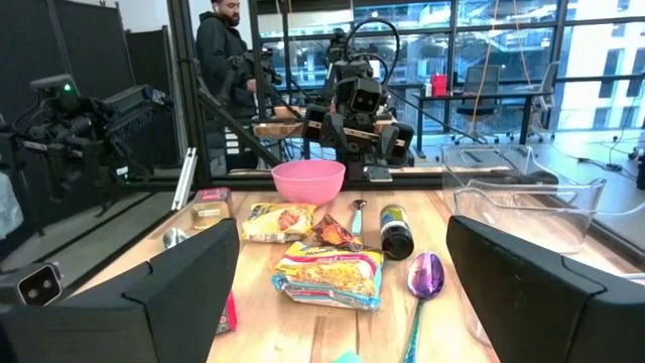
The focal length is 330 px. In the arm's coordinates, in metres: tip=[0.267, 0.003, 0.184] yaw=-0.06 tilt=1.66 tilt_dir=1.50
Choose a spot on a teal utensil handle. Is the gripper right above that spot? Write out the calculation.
Teal utensil handle: pixel (417, 314)
Spot straight below the gripper: below the image
Offset right in the image ≈ 0.081 m
Offset up in the image ≈ 0.203 m
Image right, in the arm's axes = (cos(yaw), sin(yaw)) = (cos(-0.06), sin(-0.06)) = (0.998, -0.060)
Image up, in the arm's axes = (-sin(yaw), cos(yaw)) = (0.060, 0.998)
Move = offset right × image right + offset up × image up = 0.081 × (0.998, -0.060) + 0.203 × (0.060, 0.998) = (0.093, 0.198) m
New position = tip + move = (0.267, 0.003) + (0.093, 0.198) = (0.360, 0.201) m
Length of the move = √(0.093² + 0.198²) = 0.219 m
Lined up (within 0.02 m)? 0.219 ≥ 0.02, so no
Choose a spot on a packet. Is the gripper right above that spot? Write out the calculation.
Packet: pixel (278, 223)
Spot straight below the gripper: below the image
Offset right in the image ≈ -0.088 m
Offset up in the image ≈ 0.380 m
Image right, in the arm's axes = (cos(yaw), sin(yaw)) = (cos(-0.06), sin(-0.06)) = (0.998, -0.060)
Image up, in the arm's axes = (-sin(yaw), cos(yaw)) = (0.060, 0.998)
Move = offset right × image right + offset up × image up = -0.088 × (0.998, -0.060) + 0.380 × (0.060, 0.998) = (-0.065, 0.385) m
New position = tip + move = (0.267, 0.003) + (-0.065, 0.385) = (0.202, 0.388) m
Length of the move = √((-0.065)² + 0.385²) = 0.390 m
Lined up (within 0.02 m)? 0.390 ≥ 0.02, so no
